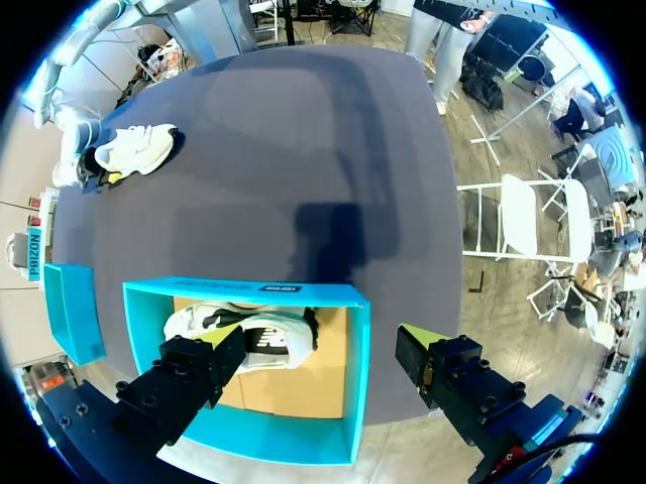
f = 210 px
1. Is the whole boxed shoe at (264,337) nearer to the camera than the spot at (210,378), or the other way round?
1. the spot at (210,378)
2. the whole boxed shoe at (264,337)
1.
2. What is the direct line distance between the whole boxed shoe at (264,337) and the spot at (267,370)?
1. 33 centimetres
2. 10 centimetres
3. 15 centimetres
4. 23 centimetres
2.
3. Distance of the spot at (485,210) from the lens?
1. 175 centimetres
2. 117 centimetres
2.
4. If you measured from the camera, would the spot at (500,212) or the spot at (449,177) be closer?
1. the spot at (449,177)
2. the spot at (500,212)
1.
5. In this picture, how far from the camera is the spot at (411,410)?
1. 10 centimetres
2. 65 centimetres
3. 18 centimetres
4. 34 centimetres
4.
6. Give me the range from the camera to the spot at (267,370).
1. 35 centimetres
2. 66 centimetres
1.
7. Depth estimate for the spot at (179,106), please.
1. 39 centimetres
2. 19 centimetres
1.
